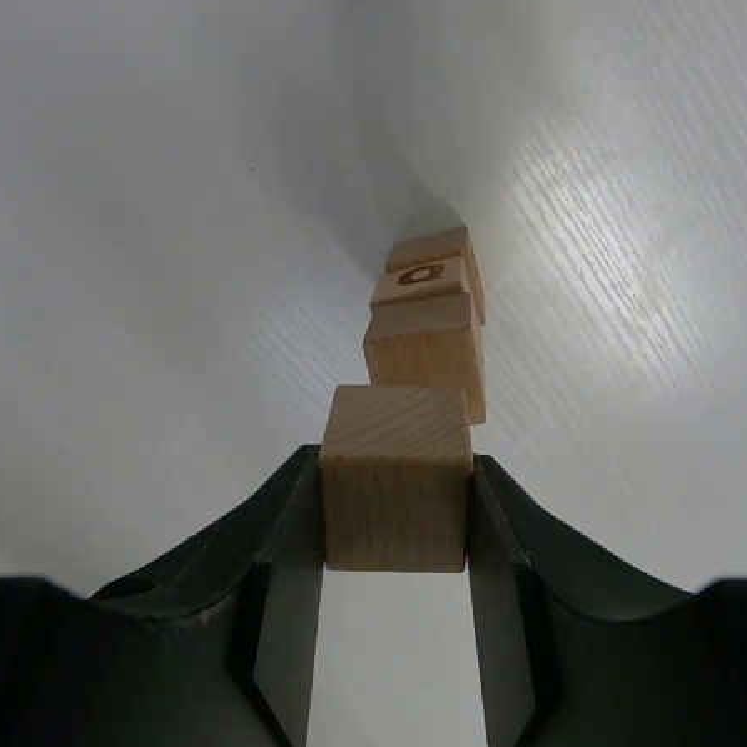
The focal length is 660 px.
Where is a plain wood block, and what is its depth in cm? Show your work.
Position in the image: (395, 457)
Edge pixels: (396, 386), (396, 570)
Span in the image = 570 - 386 = 184 px
True span ≈ 3.9 cm
Distance = focal length * true span / span in the image = 660 * 3.9 / 184 = 14.0 cm
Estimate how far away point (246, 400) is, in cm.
29.1
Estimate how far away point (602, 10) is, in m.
0.215
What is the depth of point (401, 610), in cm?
33.3
